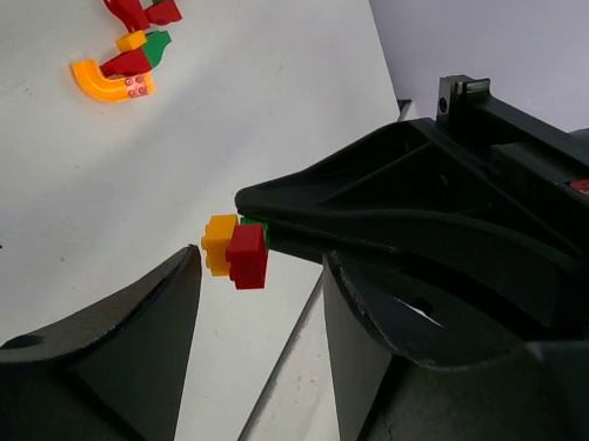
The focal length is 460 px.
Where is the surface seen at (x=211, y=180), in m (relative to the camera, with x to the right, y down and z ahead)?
(-0.078, -0.038, 0.429)

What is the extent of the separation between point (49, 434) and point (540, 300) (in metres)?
0.114

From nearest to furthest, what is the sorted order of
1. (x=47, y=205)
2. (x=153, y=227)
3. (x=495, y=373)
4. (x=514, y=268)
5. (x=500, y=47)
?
(x=495, y=373), (x=514, y=268), (x=47, y=205), (x=153, y=227), (x=500, y=47)

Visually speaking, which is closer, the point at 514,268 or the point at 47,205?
the point at 514,268

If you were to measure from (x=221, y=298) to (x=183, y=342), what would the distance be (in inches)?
12.88

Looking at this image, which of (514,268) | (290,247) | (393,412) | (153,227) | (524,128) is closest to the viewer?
(393,412)

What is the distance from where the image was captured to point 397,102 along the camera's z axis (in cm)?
85.8

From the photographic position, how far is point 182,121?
0.397 metres

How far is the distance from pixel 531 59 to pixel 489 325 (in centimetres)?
70.5

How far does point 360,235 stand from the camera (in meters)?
0.159

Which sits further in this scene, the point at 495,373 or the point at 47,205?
the point at 47,205

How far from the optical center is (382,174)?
0.173 metres

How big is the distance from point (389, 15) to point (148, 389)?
30.56 inches

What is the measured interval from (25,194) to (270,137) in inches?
10.76

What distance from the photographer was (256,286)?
15.5 cm

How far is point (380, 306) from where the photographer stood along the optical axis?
9.8 cm

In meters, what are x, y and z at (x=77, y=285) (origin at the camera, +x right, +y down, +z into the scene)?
(-0.154, 0.046, 0.320)

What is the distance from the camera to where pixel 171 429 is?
0.115 metres

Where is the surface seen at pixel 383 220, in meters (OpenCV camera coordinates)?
(0.029, 0.000, 0.152)

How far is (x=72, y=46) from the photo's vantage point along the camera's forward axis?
307 millimetres

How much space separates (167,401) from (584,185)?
0.396ft

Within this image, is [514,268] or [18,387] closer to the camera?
[18,387]

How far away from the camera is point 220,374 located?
1.485ft
